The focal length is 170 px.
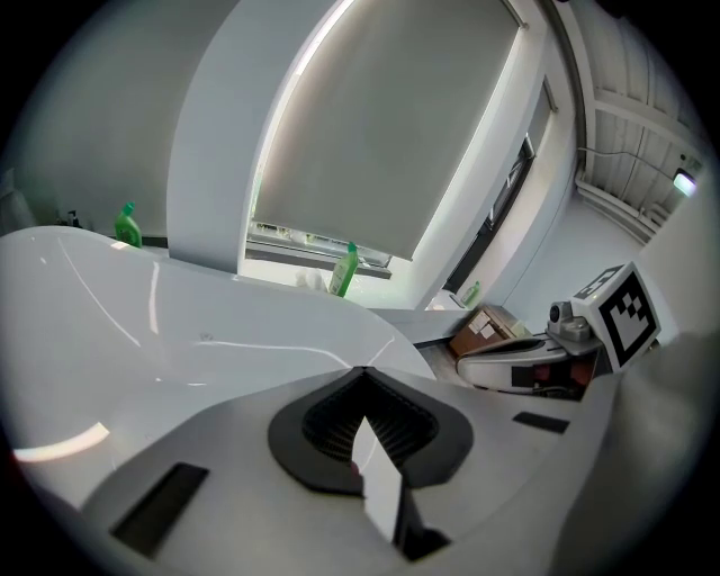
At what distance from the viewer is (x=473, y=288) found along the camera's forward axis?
1324 mm

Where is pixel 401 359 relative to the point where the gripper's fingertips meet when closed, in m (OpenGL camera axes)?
(0.110, -0.160, -0.354)

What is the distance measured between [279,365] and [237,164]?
0.595m

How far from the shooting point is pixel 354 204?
0.606 m

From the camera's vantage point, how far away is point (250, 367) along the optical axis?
470 mm

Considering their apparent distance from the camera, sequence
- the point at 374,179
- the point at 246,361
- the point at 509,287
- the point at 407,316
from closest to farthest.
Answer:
the point at 246,361
the point at 374,179
the point at 407,316
the point at 509,287

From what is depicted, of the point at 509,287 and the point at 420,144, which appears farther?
the point at 509,287

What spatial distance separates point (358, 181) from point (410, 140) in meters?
0.271

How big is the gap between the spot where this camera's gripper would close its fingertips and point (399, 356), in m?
0.406

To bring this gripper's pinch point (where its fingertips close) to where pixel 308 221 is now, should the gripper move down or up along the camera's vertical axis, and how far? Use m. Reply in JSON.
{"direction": "up", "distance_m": 0.290}

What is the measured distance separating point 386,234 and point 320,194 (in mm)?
342

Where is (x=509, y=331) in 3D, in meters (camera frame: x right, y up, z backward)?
(1.117, -0.340, -1.014)

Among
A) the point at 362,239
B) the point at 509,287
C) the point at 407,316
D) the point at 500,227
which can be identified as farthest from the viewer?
the point at 509,287

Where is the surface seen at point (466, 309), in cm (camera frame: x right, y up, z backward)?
(88.7, -19.9, -128.1)

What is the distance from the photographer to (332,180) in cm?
52.1

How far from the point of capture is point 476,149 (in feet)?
1.920

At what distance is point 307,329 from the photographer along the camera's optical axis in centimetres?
51.9

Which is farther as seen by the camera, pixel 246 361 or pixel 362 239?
pixel 362 239

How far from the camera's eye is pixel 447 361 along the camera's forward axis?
1.319 meters

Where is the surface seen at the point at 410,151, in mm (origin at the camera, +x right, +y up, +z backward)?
(193, 526, -544)

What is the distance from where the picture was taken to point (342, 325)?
537 mm

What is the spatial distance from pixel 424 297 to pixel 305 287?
59.4 centimetres

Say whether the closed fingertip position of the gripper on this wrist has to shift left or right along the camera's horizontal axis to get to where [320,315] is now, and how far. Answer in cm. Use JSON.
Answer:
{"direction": "left", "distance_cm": 13.2}

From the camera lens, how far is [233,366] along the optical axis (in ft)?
1.445

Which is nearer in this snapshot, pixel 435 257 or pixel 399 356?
pixel 399 356

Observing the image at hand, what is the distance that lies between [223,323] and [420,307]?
34.02 inches

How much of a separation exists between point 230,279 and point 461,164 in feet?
3.449
